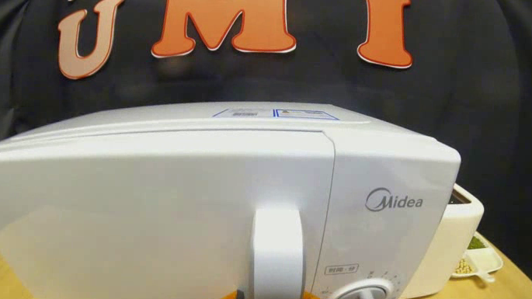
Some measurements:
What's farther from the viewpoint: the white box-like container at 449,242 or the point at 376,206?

The white box-like container at 449,242 sits farther back.

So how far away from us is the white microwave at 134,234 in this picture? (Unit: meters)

Roughly 0.113 m.

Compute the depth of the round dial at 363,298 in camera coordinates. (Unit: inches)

4.6 in.

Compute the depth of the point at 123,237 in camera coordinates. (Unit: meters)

I'd estimate 0.114 m.

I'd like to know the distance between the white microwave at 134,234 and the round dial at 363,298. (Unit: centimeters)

I'd say 13.7 cm.

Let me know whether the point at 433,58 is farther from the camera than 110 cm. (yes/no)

No

